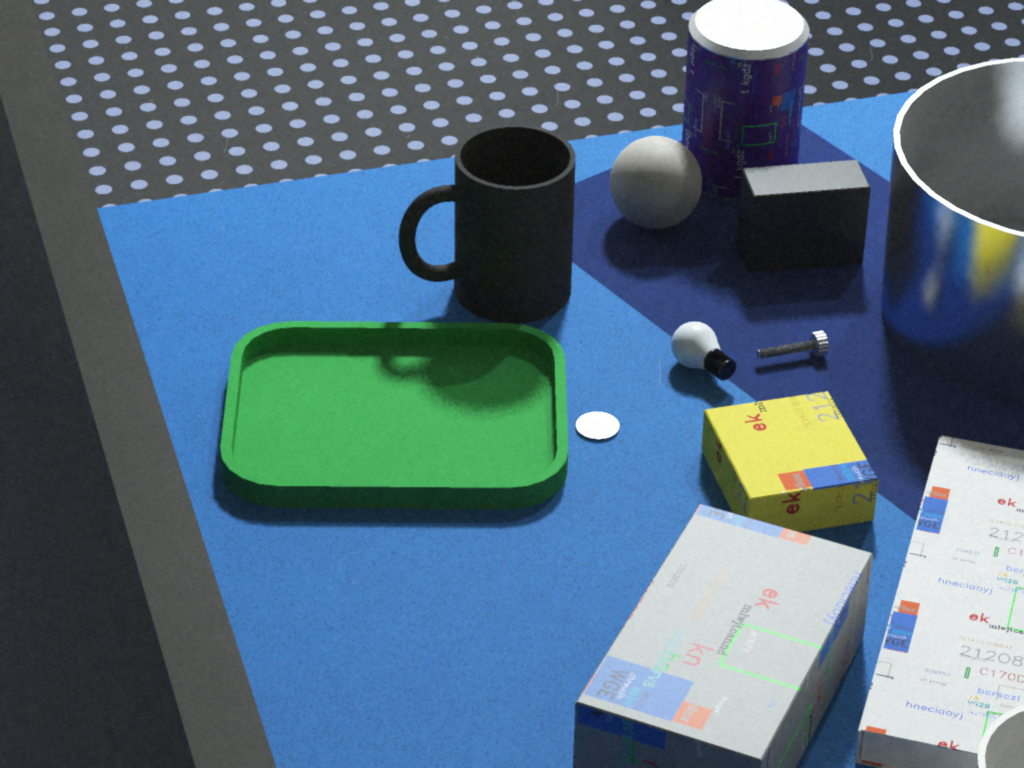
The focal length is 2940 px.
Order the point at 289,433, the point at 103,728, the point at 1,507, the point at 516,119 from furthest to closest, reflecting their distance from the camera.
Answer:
the point at 516,119
the point at 289,433
the point at 1,507
the point at 103,728

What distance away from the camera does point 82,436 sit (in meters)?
0.917

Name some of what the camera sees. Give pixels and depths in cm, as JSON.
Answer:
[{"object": "box", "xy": [803, 216], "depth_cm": 175.5}, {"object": "mug", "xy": [505, 224], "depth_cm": 168.8}]

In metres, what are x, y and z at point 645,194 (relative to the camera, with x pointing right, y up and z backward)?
(0.081, 0.115, -1.775)

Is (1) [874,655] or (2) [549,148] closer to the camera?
(1) [874,655]

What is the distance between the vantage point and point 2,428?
1288mm

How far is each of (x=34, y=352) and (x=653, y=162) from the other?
2.558 feet

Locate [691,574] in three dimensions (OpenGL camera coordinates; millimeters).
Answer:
(89, -95, -1462)

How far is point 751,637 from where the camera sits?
142.5cm

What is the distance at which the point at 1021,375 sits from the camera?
65.39 inches

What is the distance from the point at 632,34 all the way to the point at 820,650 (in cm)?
202.8

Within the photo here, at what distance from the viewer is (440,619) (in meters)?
1.519

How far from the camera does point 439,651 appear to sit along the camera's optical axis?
1.500 meters

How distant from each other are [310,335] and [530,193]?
15.3 cm

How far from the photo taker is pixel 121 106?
10.607 feet

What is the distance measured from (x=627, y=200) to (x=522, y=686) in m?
0.408

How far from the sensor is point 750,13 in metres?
1.806

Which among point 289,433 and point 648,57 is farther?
point 648,57
